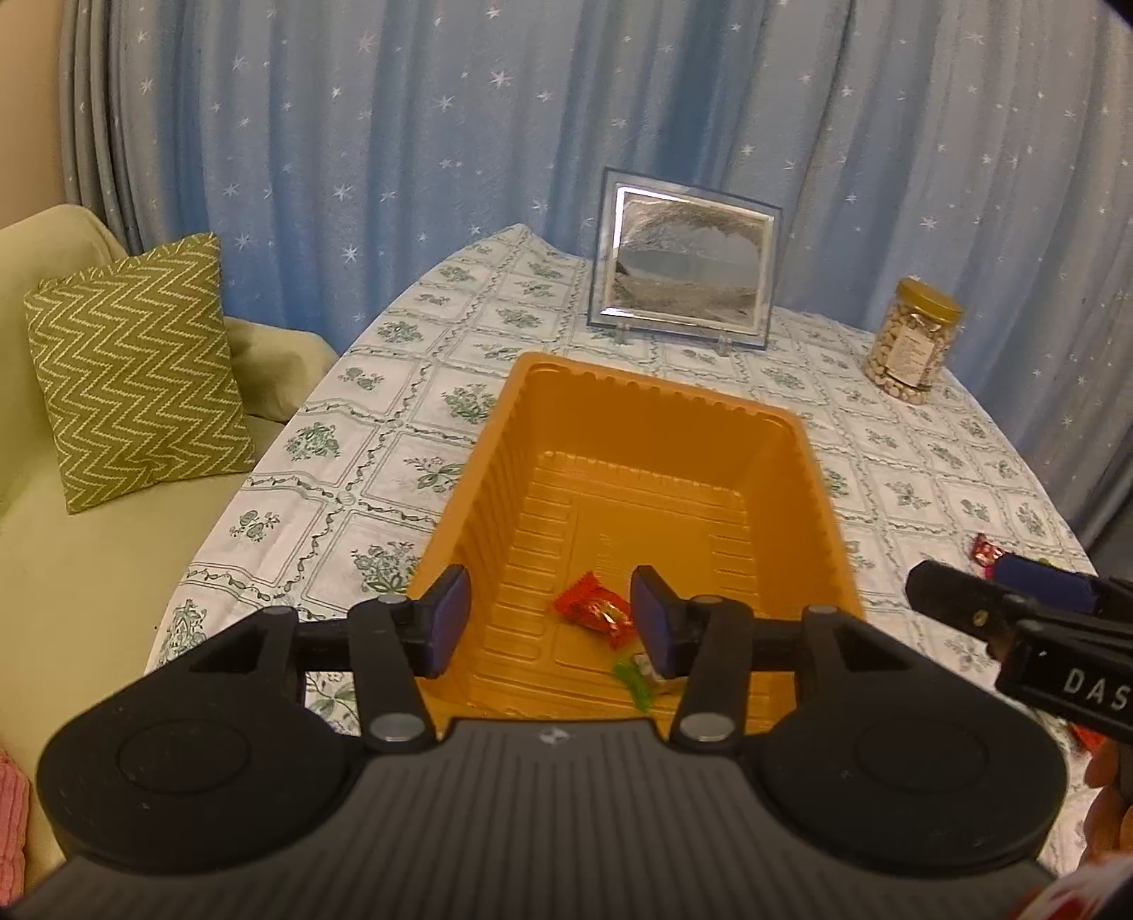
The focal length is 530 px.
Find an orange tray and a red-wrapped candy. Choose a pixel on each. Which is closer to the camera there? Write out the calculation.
Orange tray: pixel (659, 397), depth ~ 36.7 cm
Red-wrapped candy: pixel (592, 613), depth ~ 26.6 cm
Depths: 26.6 < 36.7
Closer to the camera: red-wrapped candy
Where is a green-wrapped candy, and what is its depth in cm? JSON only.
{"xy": [634, 676], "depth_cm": 24.5}
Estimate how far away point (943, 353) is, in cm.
52.5
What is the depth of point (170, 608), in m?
0.25
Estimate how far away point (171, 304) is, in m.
0.64
